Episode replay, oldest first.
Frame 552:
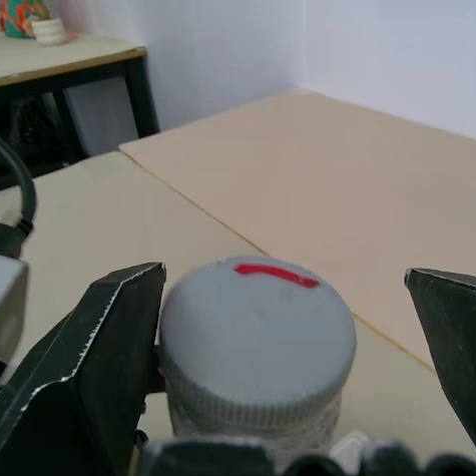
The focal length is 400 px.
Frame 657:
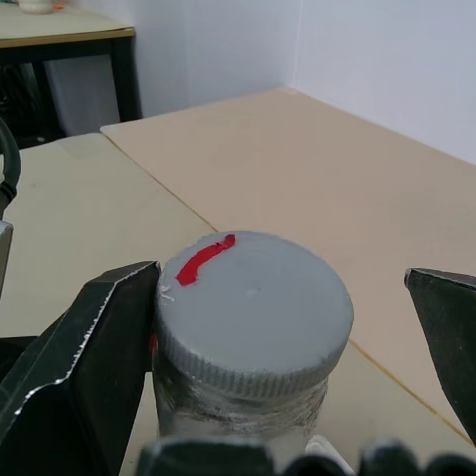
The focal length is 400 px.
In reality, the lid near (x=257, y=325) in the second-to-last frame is 4.3 cm wide.
